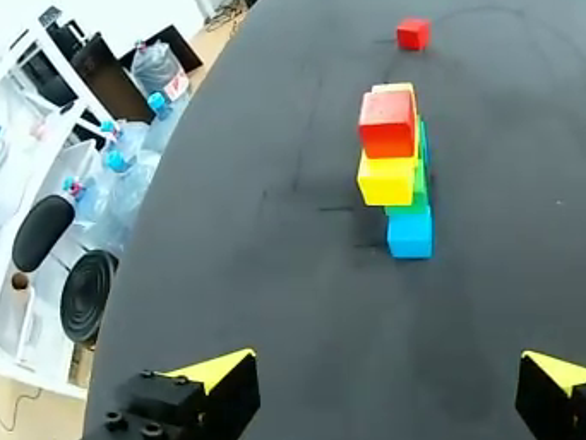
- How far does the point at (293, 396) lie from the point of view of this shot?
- 250mm or so.
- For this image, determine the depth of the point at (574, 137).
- Its depth is about 260mm.
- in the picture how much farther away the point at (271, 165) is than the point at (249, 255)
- About 50mm.
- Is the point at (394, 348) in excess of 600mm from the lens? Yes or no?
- No.
